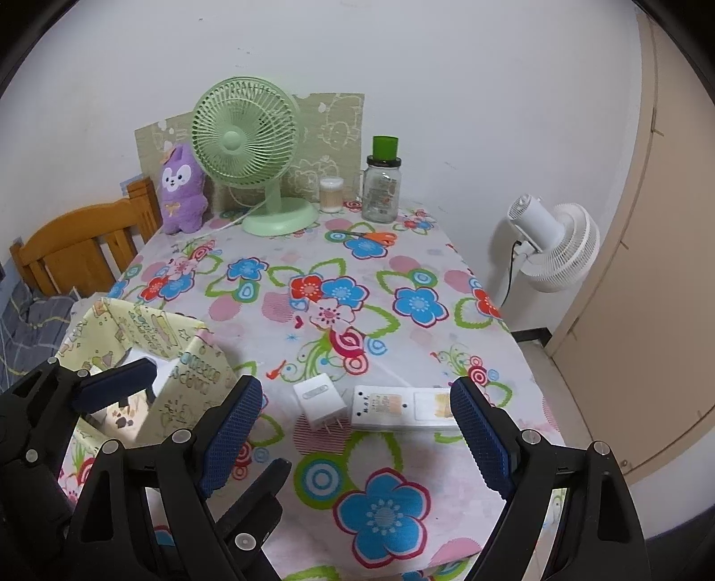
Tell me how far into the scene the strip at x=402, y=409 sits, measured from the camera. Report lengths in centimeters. 24.9
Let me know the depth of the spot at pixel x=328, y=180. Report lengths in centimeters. 58.1
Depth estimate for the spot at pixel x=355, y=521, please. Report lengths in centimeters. 18.5
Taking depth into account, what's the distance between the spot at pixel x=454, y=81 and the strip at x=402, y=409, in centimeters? 71.3
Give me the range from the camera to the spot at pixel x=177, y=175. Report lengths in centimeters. 48.6
